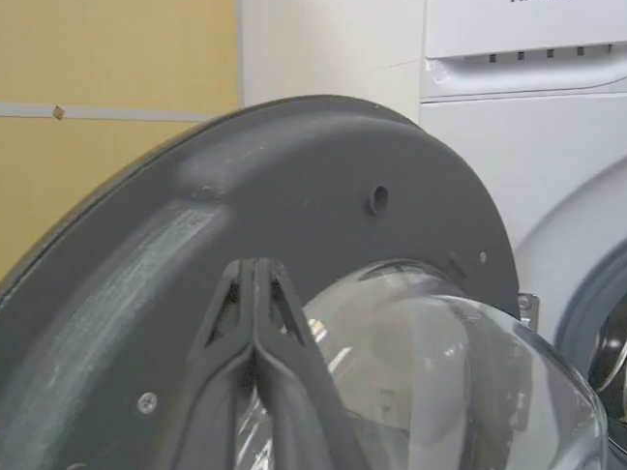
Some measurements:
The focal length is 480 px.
**Question:** Tell me the distance from the camera to pixel (565, 54). Roughly is fine. Reply in plain English.
**Answer:** It's 42 cm away.

**Question:** Which one is closer up, pixel (593, 101) or pixel (346, 218)? Reply in plain English.
**Answer:** It looks like pixel (346, 218) is nearer.

**Question:** please estimate depth for pixel (612, 280)
Roughly is fine. Reply in plain English.
**Answer:** I'd estimate 43 cm.

**Question:** If I'm looking through this camera, how far away is pixel (572, 132)? Roughly is fine. Reply in plain English.
**Answer:** 42 cm.

**Question:** How far does pixel (519, 54) lie from the point of view of this shot? Roughly is fine. Reply in plain English.
**Answer:** 43 cm from the camera.

**Question:** please estimate depth for pixel (486, 81)
Roughly is fine. Reply in plain English.
**Answer:** Roughly 44 cm.

